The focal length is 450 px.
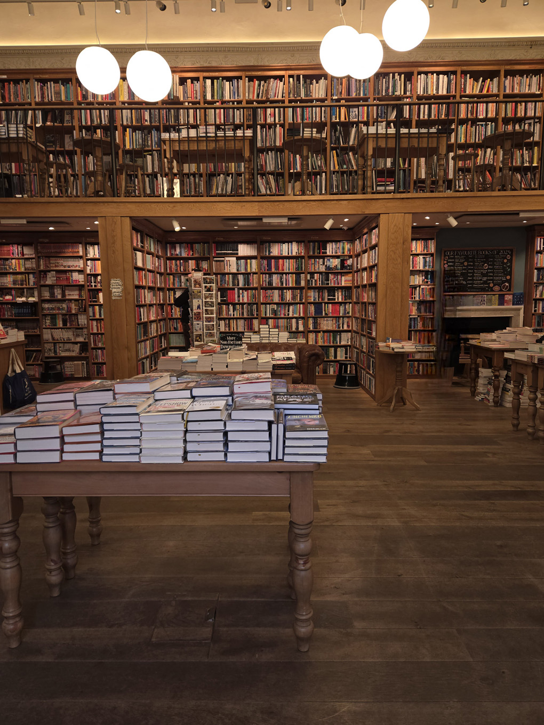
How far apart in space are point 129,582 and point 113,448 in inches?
33.8

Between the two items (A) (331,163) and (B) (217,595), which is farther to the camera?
(A) (331,163)

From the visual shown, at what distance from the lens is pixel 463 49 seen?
7.40 meters

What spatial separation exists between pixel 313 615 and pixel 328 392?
5076 millimetres

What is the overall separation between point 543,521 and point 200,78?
7.85 m

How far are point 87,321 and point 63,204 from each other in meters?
2.83

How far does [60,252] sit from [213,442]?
24.8 ft

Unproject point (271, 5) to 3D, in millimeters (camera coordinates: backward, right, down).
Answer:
(-6824, -4, -5434)

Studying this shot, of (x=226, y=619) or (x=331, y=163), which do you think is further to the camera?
(x=331, y=163)

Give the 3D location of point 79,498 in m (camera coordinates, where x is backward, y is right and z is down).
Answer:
(-3.25, -1.40, 0.98)

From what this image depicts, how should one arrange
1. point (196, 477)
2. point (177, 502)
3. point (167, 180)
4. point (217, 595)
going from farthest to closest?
point (167, 180) → point (177, 502) → point (217, 595) → point (196, 477)

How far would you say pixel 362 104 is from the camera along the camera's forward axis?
539 cm

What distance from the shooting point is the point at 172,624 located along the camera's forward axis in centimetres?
185

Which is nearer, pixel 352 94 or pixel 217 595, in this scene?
pixel 217 595

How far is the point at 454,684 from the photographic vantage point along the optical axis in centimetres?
153

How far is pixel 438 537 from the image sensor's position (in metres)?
2.55

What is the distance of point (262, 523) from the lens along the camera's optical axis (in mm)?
2748

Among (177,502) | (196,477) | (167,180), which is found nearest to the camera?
(196,477)

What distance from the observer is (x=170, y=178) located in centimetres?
600

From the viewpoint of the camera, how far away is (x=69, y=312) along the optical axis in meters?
8.15

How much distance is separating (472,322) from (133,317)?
18.9 ft

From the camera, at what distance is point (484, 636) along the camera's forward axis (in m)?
1.76

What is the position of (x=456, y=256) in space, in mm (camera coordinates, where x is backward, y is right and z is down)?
(-7938, 3262, -1883)
